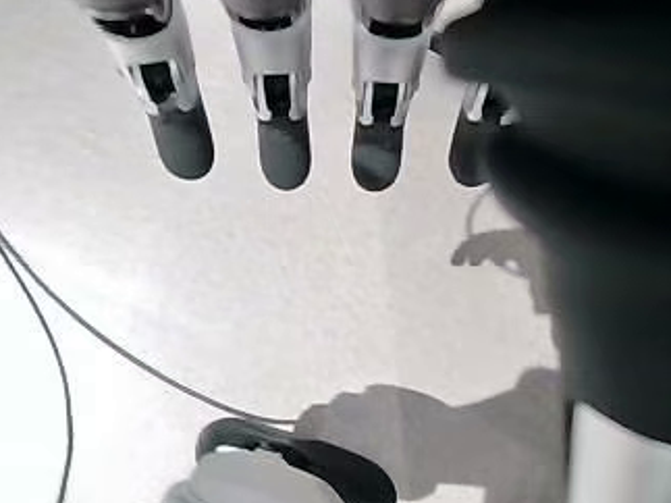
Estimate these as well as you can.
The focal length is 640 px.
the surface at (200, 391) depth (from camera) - 574 millimeters.
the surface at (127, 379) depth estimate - 567 millimeters.
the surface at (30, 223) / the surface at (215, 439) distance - 261 millimeters.
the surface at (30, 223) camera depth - 590 millimeters.
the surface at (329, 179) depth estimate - 637 millimeters.
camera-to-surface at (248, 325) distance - 594 millimeters.
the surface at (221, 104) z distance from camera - 638 millimeters.
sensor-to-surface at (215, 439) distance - 564 millimeters.
